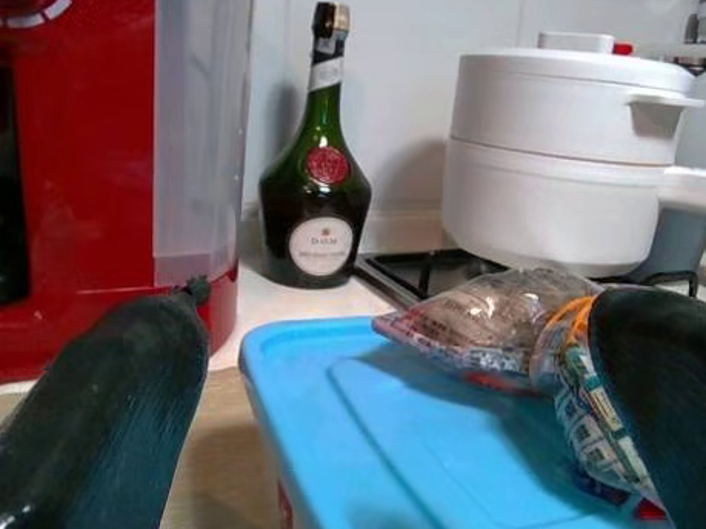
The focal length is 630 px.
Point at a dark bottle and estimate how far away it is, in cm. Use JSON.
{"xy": [316, 192], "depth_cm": 52.6}
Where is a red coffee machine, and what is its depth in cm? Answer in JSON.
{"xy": [53, 28], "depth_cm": 31.6}
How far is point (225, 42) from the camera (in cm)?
37.7
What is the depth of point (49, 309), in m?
0.355
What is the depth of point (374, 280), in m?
0.573
